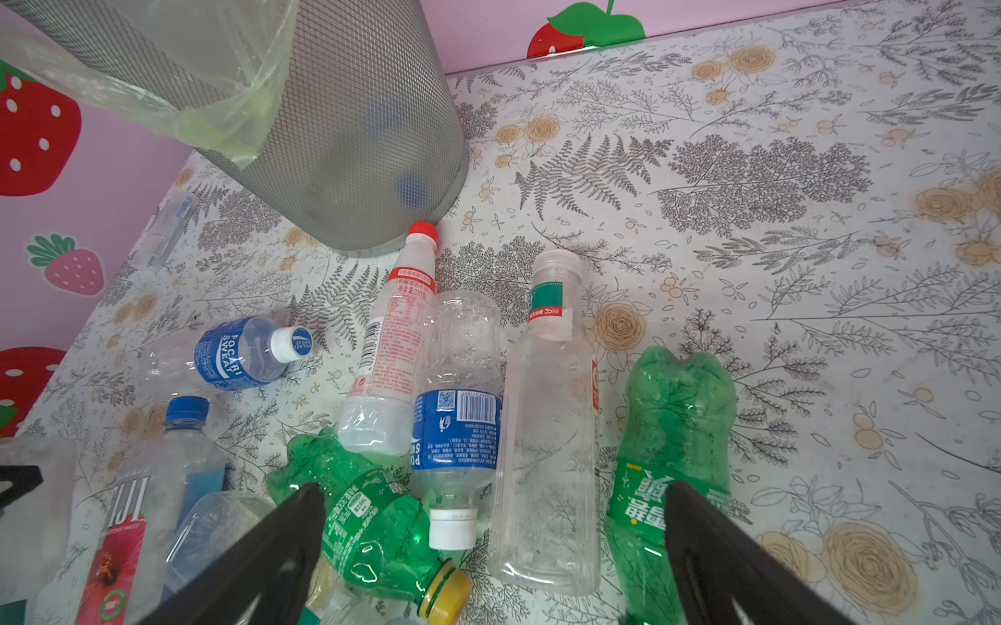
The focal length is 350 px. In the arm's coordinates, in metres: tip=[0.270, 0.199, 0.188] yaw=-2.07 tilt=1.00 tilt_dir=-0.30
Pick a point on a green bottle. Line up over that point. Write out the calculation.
Green bottle: pixel (377, 550)
Spot straight below the gripper: (552, 506)
Gap right in the image ≈ -0.110 m
Gap up in the image ≈ -0.021 m
Image right, in the arm's axes = (cos(yaw), sin(yaw)) = (cos(-2.07), sin(-2.07)) = (-0.479, -0.878)
Image up, in the arm's axes = (-sin(yaw), cos(yaw)) = (0.878, -0.479)
Move = gap right × image right + gap up × image up = -0.110 × (-0.479, -0.878) + (-0.021) × (0.878, -0.479) = (0.034, 0.107) m
Target = tip + move = (0.270, 0.199) + (0.034, 0.107) = (0.304, 0.306) m
Length of the move = √(0.034² + 0.107²) = 0.112 m
Lined up before moving (within 0.02 m)? 0.112 ≥ 0.02, so no
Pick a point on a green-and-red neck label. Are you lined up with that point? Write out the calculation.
Green-and-red neck label: pixel (547, 294)
Spot straight below the gripper: (552, 506)
Gap right in the image ≈ 0.005 m
Gap up in the image ≈ 0.131 m
Image right, in the arm's axes = (cos(yaw), sin(yaw)) = (cos(-2.07), sin(-2.07)) = (-0.479, -0.878)
Image up, in the arm's axes = (-sin(yaw), cos(yaw)) = (0.878, -0.479)
Move = gap right × image right + gap up × image up = 0.005 × (-0.479, -0.878) + 0.131 × (0.878, -0.479) = (0.113, -0.067) m
Target = tip + move = (0.270, 0.199) + (0.113, -0.067) = (0.383, 0.132) m
Length of the move = √(0.113² + (-0.067)²) = 0.131 m
Lined up (within 0.02 m)? 0.131 ≥ 0.02, so no
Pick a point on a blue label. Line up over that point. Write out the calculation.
Blue label: pixel (456, 417)
Spot straight below the gripper: (552, 506)
Gap right in the image ≈ -0.058 m
Gap up in the image ≈ 0.048 m
Image right, in the arm's axes = (cos(yaw), sin(yaw)) = (cos(-2.07), sin(-2.07)) = (-0.479, -0.878)
Image up, in the arm's axes = (-sin(yaw), cos(yaw)) = (0.878, -0.479)
Move = gap right × image right + gap up × image up = -0.058 × (-0.479, -0.878) + 0.048 × (0.878, -0.479) = (0.070, 0.028) m
Target = tip + move = (0.270, 0.199) + (0.070, 0.028) = (0.340, 0.227) m
Length of the move = √(0.070² + 0.028²) = 0.075 m
Lined up before moving (within 0.02 m)? 0.075 ≥ 0.02, so no
